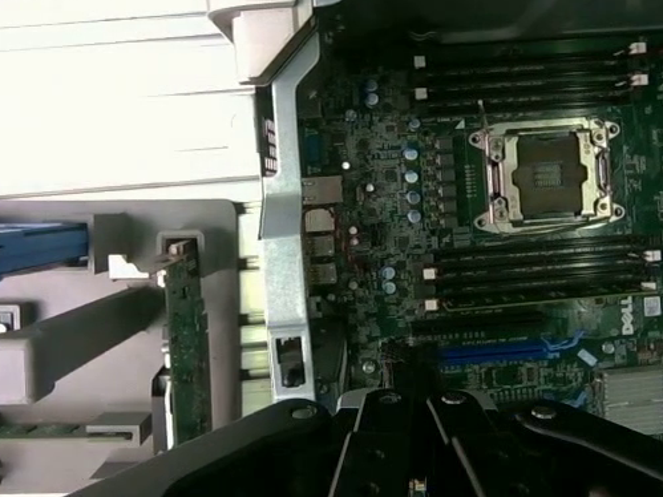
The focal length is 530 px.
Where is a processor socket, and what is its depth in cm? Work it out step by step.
Position in the image: (548, 176)
Endpoints: (486, 179), (608, 172)
Size in the image = √((608 − 486)² + (179 − 172)²) = 122 px
Physical size ≈ 8.3 cm
Distance = focal length × physical size ÷ size in the image = 530 × 8.3 ÷ 122 = 36.1 cm
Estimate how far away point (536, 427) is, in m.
0.103
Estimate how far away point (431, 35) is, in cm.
32.7
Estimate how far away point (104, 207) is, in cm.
36.5
